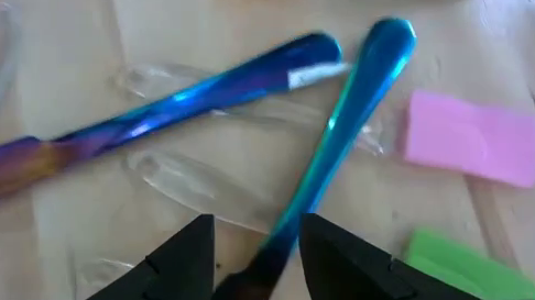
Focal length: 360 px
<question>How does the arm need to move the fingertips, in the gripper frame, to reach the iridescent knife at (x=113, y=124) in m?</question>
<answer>0.058 to the left, then 0.023 up, then 0.046 forward</answer>
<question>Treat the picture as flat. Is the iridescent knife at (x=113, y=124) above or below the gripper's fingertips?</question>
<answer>above</answer>
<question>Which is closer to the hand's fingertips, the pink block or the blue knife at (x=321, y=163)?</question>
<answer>blue knife</answer>
